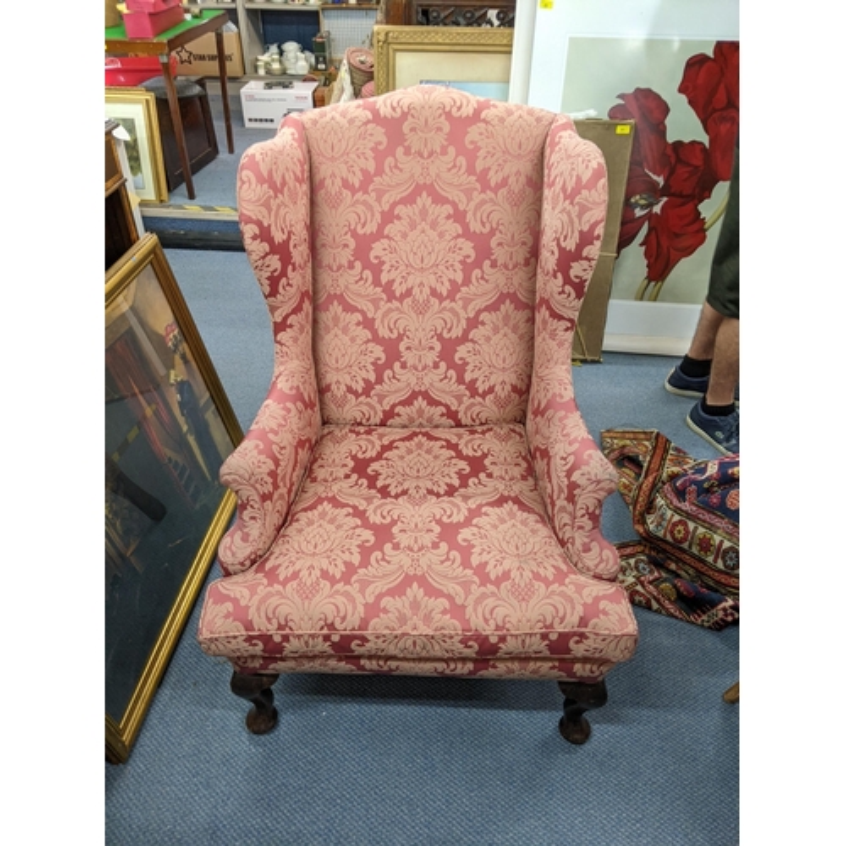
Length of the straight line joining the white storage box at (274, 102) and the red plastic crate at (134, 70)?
0.63 m
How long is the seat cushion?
0.74 m
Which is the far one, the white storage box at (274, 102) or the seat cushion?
The white storage box
